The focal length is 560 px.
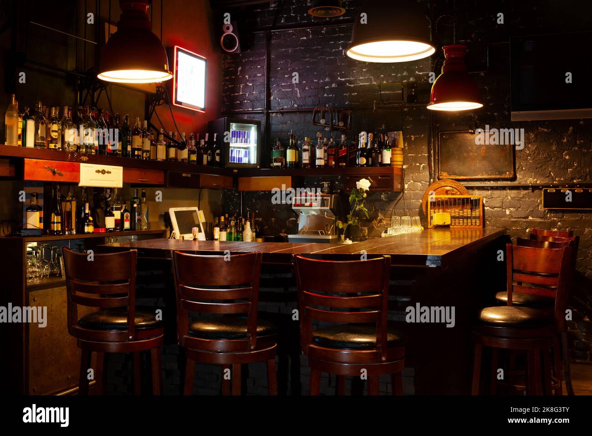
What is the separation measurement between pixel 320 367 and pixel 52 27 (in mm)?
3665

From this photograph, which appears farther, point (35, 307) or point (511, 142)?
point (511, 142)

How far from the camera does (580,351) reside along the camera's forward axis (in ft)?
18.2

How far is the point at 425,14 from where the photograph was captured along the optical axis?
2965mm

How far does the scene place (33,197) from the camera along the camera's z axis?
13.9 ft

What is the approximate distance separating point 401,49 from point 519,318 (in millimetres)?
1645

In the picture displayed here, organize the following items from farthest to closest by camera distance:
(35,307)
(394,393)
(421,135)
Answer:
(421,135)
(35,307)
(394,393)

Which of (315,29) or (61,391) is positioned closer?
(61,391)

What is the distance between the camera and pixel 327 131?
6754 millimetres

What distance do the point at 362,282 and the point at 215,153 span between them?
447 centimetres

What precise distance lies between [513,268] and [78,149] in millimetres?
3299

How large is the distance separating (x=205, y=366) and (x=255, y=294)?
91cm

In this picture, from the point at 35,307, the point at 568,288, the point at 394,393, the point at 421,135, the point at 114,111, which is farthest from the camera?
the point at 421,135

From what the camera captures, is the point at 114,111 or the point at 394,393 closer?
the point at 394,393

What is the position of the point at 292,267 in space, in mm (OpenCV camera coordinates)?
(-20, 259, 2953)

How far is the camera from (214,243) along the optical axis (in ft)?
12.1

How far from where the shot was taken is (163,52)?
3.24m

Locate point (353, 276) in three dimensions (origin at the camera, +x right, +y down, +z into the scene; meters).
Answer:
(0.24, 0.24, 2.33)

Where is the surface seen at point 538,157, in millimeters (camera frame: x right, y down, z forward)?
(2510, -626, 5797)

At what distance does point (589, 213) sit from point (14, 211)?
527 cm

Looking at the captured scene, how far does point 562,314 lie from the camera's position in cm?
311

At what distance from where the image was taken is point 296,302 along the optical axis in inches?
121

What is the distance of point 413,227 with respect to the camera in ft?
19.1
